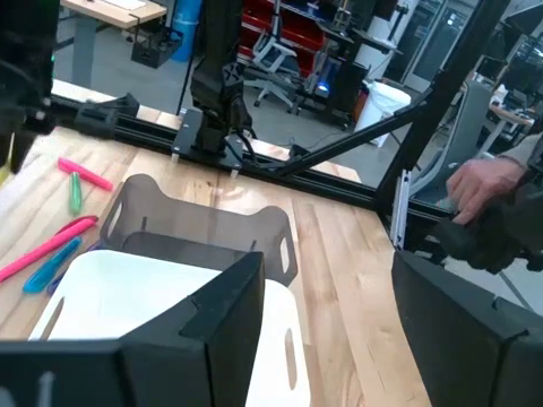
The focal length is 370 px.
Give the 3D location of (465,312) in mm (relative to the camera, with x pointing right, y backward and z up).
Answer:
(36, -66, -20)

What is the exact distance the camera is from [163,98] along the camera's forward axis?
2.952 m

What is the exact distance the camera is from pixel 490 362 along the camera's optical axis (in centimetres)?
5.9

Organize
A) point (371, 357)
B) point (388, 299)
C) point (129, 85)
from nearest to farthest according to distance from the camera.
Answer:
point (371, 357)
point (388, 299)
point (129, 85)

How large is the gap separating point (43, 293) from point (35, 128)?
16.0 cm

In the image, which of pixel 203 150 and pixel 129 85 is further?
pixel 129 85

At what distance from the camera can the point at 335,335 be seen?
1.447 feet

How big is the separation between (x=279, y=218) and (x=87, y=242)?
22.9cm

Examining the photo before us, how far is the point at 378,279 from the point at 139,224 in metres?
0.357

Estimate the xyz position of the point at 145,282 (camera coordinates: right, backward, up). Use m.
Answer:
(-0.116, -0.347, -0.073)

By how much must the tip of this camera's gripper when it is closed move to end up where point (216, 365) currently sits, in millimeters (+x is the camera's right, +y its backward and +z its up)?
(-27, 46, -8)

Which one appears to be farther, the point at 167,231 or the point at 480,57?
the point at 480,57

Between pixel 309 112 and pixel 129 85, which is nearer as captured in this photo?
pixel 129 85

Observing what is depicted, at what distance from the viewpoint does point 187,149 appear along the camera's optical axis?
2.152 feet

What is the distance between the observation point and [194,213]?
48.0 centimetres

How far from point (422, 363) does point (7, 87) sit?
36.5cm

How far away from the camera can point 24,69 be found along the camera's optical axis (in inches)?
12.74

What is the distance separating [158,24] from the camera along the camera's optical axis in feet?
7.227

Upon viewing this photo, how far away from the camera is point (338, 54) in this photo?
3.584 metres

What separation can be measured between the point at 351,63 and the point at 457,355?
12.541 ft

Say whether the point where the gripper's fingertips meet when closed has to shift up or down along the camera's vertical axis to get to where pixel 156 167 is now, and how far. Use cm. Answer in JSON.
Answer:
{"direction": "up", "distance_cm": 7.9}

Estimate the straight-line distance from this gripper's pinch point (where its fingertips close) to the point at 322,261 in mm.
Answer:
457

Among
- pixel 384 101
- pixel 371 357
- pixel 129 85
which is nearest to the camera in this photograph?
pixel 371 357

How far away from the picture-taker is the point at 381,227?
27.78 inches

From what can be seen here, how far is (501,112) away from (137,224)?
4852mm

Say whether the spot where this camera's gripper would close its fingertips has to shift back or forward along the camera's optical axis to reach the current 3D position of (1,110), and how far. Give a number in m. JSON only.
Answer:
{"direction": "forward", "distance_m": 0.204}

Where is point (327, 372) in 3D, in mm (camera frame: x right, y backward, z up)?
(61, -392, -184)
